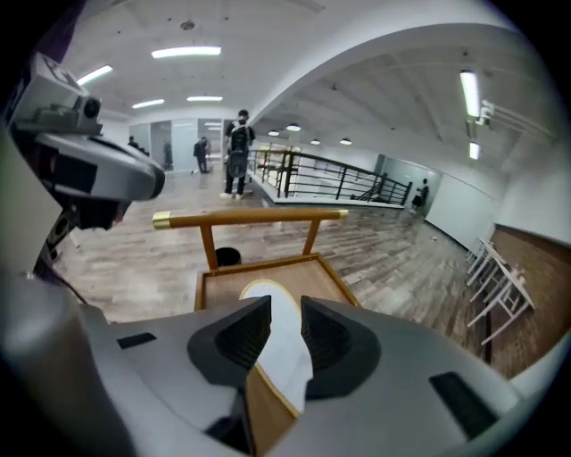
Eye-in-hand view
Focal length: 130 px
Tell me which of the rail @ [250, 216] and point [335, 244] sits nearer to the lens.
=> The rail @ [250, 216].
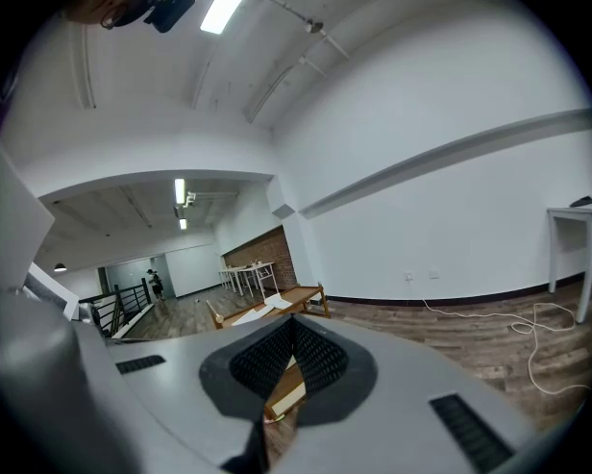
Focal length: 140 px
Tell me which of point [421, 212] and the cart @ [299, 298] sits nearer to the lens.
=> The cart @ [299, 298].
